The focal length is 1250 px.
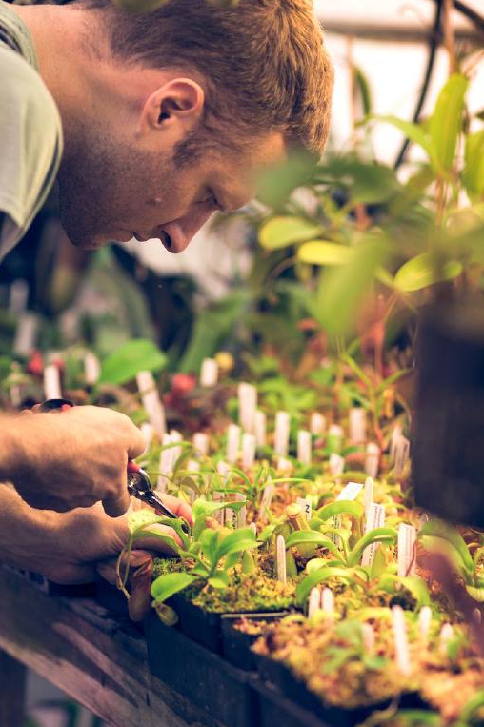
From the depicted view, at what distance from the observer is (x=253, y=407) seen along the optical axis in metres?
1.97

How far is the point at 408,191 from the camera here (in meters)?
1.68

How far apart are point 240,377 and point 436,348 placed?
1419 mm

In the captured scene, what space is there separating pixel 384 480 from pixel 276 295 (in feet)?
2.62

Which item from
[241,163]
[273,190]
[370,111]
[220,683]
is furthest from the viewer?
[370,111]

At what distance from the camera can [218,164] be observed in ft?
4.68

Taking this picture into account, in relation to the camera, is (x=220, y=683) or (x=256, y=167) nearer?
(x=220, y=683)

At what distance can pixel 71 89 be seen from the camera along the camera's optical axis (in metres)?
1.40

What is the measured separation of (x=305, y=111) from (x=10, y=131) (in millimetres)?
478

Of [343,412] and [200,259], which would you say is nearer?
[343,412]

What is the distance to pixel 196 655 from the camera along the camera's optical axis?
1.22 meters

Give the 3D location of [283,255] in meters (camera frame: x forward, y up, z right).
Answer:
(2.34, 0.20, 0.08)

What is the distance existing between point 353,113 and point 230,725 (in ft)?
4.65

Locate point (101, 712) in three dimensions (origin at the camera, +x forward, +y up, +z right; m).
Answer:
(1.51, -0.43, -0.17)

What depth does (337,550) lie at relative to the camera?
4.38 feet

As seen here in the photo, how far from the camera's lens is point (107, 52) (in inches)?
54.6

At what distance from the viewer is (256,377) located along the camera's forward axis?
237 cm

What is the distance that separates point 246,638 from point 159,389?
3.76 ft

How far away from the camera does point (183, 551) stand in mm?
1363

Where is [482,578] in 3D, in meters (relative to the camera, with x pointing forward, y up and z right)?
(1.25, -0.22, 0.24)

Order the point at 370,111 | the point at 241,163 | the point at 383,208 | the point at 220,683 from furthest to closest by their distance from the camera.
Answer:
the point at 383,208
the point at 370,111
the point at 241,163
the point at 220,683

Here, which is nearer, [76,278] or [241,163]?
[241,163]

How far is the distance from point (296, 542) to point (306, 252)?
22.2 inches
